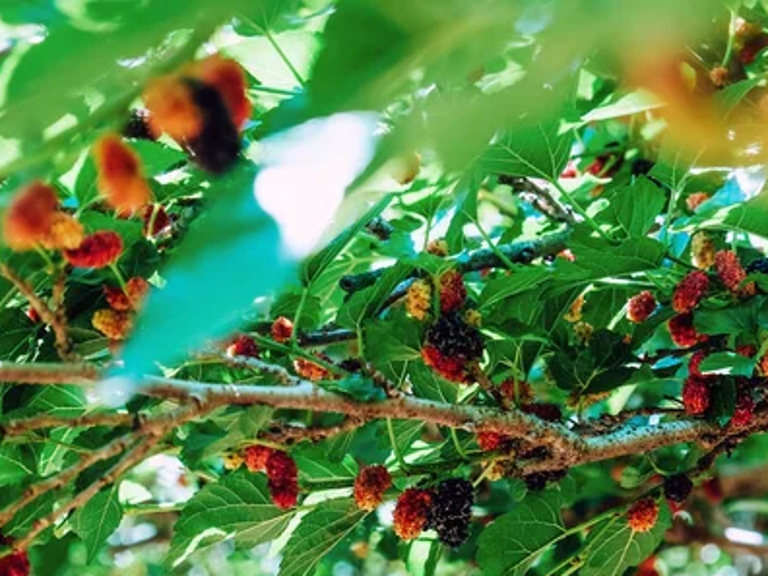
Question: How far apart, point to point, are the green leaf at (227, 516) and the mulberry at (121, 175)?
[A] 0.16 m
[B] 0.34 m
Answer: [B] 0.34 m

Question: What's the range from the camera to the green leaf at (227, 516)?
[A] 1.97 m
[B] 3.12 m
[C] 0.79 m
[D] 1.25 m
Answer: [C] 0.79 m

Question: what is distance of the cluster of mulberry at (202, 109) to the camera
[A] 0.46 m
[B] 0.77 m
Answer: [A] 0.46 m

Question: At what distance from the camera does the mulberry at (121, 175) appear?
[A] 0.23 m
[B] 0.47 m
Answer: [B] 0.47 m

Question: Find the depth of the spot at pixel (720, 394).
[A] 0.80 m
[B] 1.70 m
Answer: [A] 0.80 m

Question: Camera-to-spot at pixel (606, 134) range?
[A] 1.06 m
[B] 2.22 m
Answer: [A] 1.06 m

